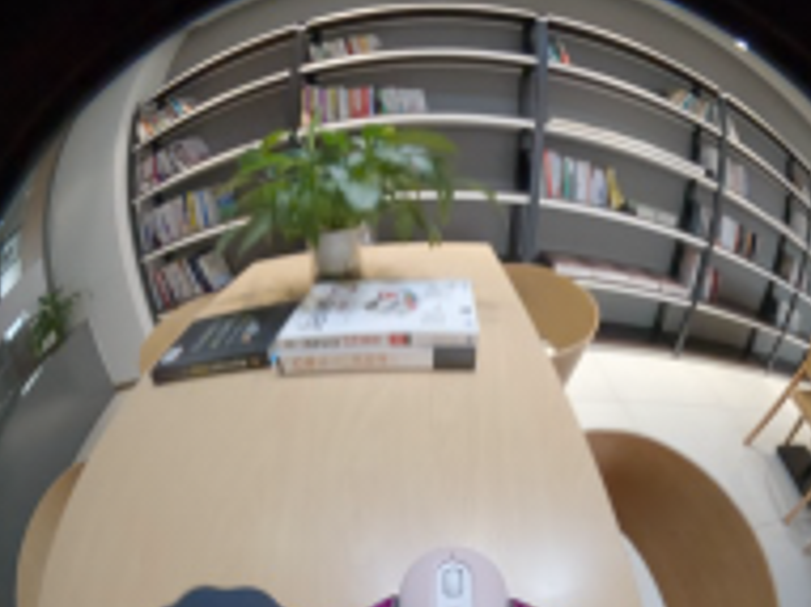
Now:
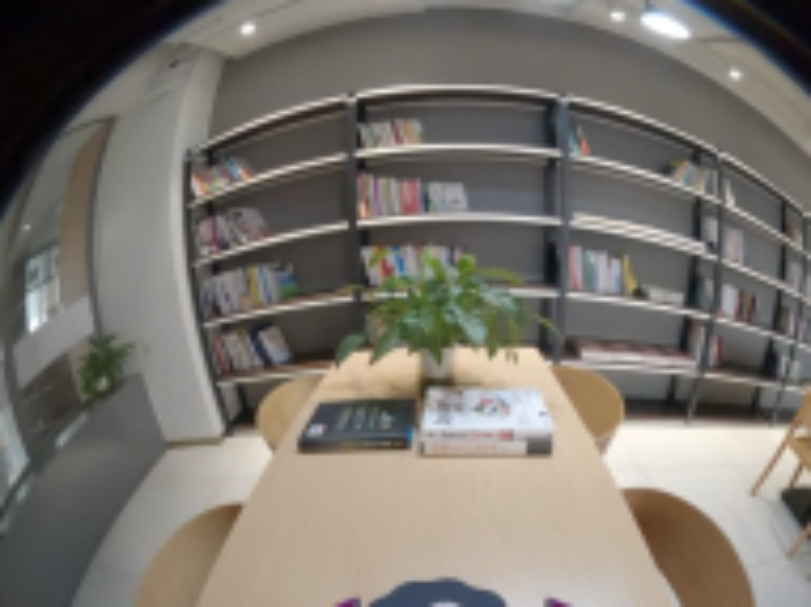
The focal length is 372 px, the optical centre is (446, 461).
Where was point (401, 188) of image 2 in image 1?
[350, 96]
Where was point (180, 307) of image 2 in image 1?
[120, 246]
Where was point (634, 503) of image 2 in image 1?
[607, 451]
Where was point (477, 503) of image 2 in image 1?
[332, 447]
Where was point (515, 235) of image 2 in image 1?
[482, 140]
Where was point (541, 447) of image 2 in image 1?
[458, 359]
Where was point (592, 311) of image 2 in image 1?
[569, 222]
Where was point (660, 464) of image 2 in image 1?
[643, 398]
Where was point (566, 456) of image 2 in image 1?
[498, 373]
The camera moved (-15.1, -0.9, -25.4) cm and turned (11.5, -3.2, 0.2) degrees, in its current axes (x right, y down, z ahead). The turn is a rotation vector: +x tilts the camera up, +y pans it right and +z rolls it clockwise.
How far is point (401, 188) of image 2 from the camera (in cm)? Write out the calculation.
Same point in image 1: (350, 96)
Lens distortion: too large to triangulate
Depth ≈ 160.6 cm
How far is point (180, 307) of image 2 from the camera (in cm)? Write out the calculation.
Same point in image 1: (120, 246)
Lens distortion: too large to triangulate
Depth ≈ 170.6 cm
